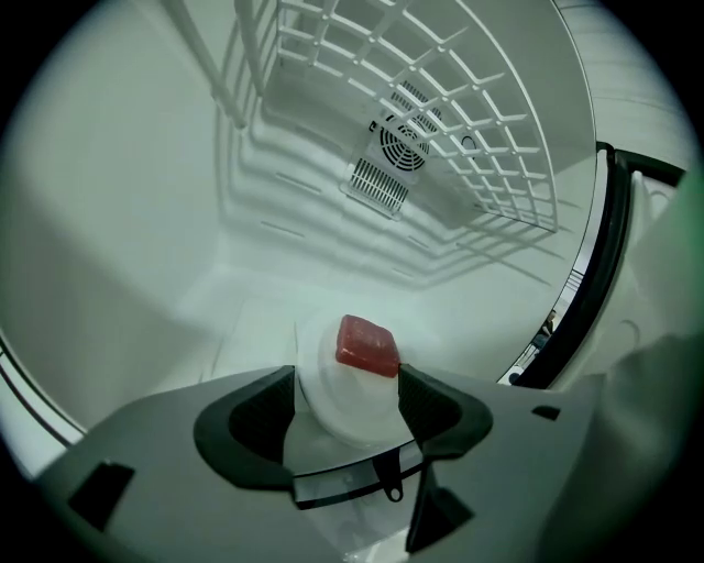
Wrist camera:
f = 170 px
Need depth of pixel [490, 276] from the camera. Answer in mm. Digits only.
216

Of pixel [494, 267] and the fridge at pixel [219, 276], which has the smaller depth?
fridge at pixel [219, 276]

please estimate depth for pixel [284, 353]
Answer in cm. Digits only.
13.2

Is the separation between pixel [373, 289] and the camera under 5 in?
No.

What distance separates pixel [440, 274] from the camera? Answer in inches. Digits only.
11.6

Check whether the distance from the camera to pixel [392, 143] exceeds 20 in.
No.

